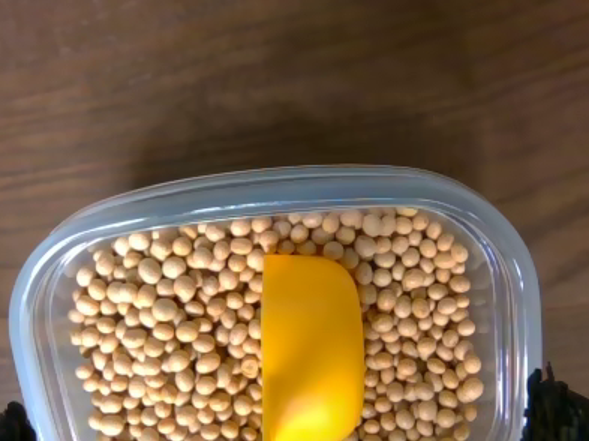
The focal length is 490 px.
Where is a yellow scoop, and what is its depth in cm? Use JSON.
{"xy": [310, 320], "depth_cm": 15.0}
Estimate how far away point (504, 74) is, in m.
0.19
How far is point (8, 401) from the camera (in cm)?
24.2
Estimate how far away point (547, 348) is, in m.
0.22
